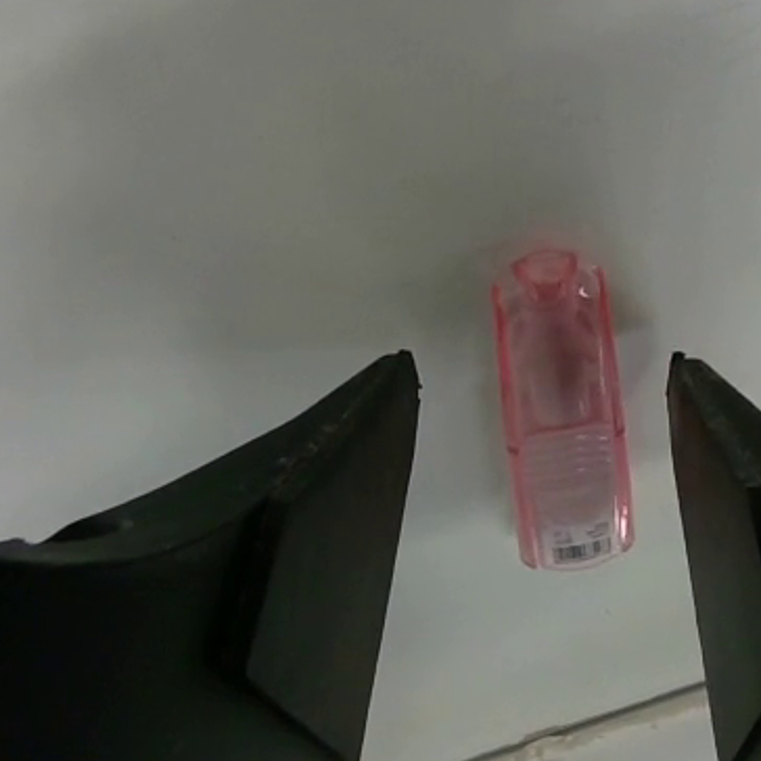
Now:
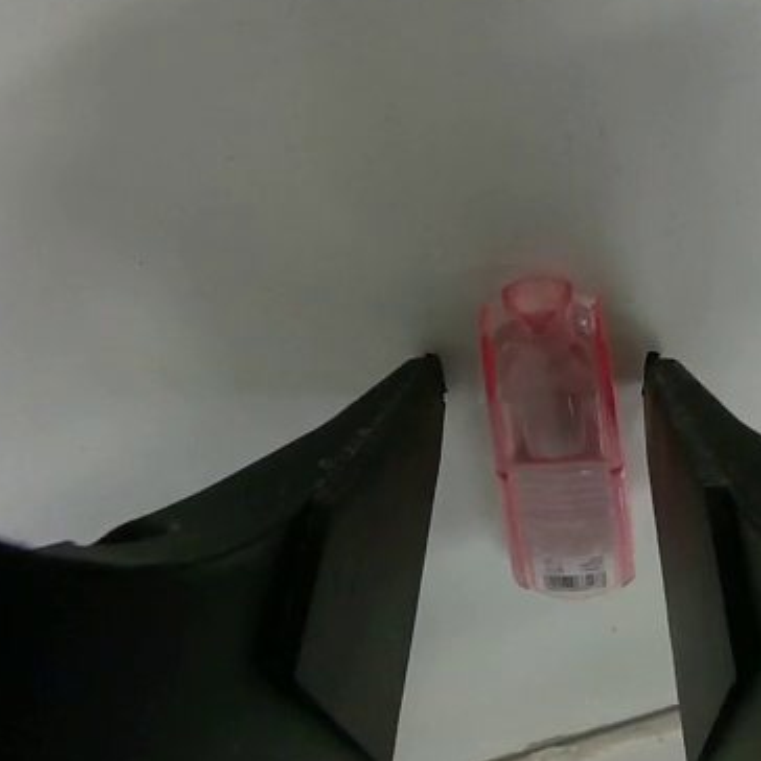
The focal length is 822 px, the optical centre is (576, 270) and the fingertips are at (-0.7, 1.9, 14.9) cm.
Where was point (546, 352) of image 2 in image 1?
[555, 319]
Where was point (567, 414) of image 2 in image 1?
[574, 380]
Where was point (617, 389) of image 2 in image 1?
[618, 352]
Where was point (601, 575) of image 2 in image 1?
[606, 541]
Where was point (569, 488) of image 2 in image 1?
[576, 454]
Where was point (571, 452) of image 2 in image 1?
[577, 418]
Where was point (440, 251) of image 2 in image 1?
[446, 231]
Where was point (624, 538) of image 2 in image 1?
[625, 499]
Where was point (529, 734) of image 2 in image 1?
[527, 725]
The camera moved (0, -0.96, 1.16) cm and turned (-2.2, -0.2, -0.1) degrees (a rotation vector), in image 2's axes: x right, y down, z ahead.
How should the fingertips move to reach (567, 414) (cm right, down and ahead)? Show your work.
In image 1: (574, 380)
Lens distortion: small
Without the rotation = (574, 380) rotated by (2.2, 0.2, 0.1) degrees = (577, 348)
Parallax in y = 348 − 414 = -66 px
Pixels from centre = 348 − 270 = 78 px
Depth = (focal length × move down − pixels from centre × move ahead) / parallax = (822 × (-0.96) − 78 × 1.16) / (-66) = (-789.12 − 90.48) / (-66) = -879.6 / (-66) = 13.3 cm
Right of the camera = (x − centre x) × depth / focal length = (567 − 576) × 13.3 / 822 = -0.1 cm
Down from the camera = (y − centre y) × depth / focal length = (414 − 270) × 13.3 / 822 = 2.3 cm
From the fingertips = (right, down, depth) − fingertips = (-0.1, 2.3, 13.3) − (-0.7, 1.9, 14.9) = (0.6, 0.4, -1.6) cm
If I closed now, would that point be between the fingertips? yes
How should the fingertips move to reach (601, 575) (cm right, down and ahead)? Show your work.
In image 1: (606, 541)
Lens distortion: small
Without the rotation = (606, 541) rotated by (2.2, 0.2, 0.1) degrees = (608, 507)
Parallax in y = 507 − 575 = -68 px
Pixels from centre = 507 − 270 = 237 px
Depth = (focal length × move down − pixels from centre × move ahead) / parallax = (822 × (-0.96) − 237 × 1.16) / (-68) = (-789.12 − 274.92) / (-68) = -1064.04 / (-68) = 15.6 cm
Right of the camera = (x − centre x) × depth / focal length = (601 − 576) × 15.6 / 822 = 0.5 cm
Down from the camera = (y − centre y) × depth / focal length = (575 − 270) × 15.6 / 822 = 5.8 cm
From the fingertips = (right, down, depth) − fingertips = (0.5, 5.8, 15.6) − (-0.7, 1.9, 14.9) = (1.2, 3.9, 0.7) cm
If I closed now, would that point be between the fingertips? no
